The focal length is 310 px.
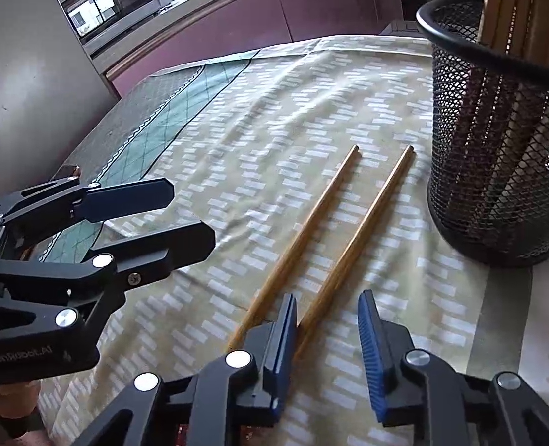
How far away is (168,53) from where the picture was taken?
2.294 feet

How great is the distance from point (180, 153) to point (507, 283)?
10.27 inches

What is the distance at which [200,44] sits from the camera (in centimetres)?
77.2

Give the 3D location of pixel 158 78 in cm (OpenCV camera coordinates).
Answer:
(-20.5, -24.0, 44.9)

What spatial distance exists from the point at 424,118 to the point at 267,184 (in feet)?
0.384

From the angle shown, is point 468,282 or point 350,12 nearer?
point 468,282

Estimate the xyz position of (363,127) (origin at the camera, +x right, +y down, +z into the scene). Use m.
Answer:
(0.060, -0.067, 0.198)

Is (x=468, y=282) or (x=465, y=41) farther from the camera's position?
(x=468, y=282)

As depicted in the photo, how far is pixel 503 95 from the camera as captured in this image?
60 mm

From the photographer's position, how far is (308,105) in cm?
23.4

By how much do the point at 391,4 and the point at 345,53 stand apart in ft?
7.403

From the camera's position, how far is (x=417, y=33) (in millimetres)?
1817

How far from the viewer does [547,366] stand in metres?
0.075

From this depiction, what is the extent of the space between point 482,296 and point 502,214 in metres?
0.040

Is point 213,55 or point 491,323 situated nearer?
point 491,323

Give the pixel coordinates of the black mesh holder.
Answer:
(521, 162)

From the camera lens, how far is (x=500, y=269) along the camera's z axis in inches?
4.33

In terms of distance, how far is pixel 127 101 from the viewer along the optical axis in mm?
437
